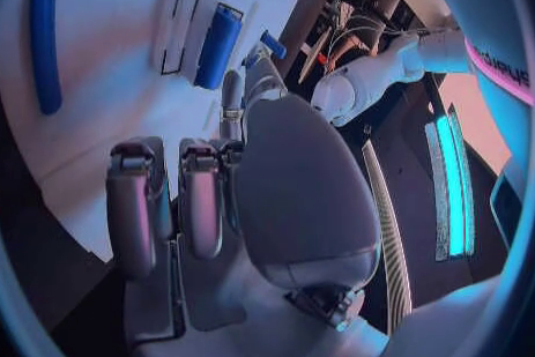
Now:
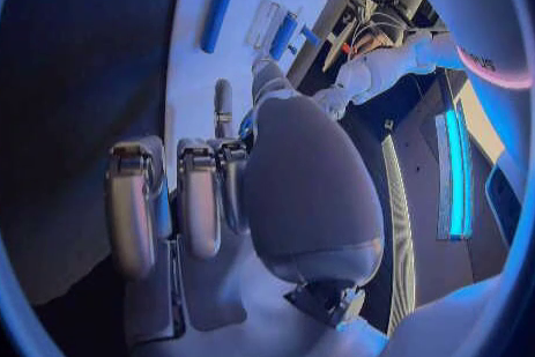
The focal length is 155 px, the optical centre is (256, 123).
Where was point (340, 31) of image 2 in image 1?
[314, 41]
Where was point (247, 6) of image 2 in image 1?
[133, 5]
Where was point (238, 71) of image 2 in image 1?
[154, 112]
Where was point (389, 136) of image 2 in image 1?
[369, 142]
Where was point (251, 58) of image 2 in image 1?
[174, 89]
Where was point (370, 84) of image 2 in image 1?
[353, 100]
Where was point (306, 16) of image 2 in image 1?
[268, 20]
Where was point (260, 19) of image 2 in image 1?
[168, 24]
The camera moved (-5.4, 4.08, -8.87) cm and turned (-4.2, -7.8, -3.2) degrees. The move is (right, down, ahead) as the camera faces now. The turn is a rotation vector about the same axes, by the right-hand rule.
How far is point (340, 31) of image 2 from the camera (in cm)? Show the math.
In image 1: (314, 41)
Lens distortion: too large to triangulate
Depth ≈ 143.9 cm
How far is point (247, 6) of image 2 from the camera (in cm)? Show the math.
In image 1: (133, 5)
Lens distortion: too large to triangulate
Depth ≈ 16.2 cm
